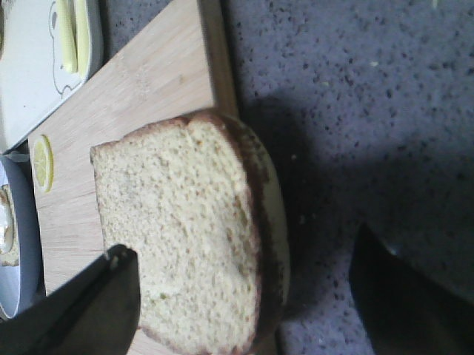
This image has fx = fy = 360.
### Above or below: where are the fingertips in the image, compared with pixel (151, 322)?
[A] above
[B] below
[A]

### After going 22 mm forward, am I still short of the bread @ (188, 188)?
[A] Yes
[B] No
[A]

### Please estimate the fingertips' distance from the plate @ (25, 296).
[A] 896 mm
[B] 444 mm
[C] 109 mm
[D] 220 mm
[B]

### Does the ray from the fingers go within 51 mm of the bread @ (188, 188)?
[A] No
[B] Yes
[B]

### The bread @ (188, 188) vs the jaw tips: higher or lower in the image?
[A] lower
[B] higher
[B]

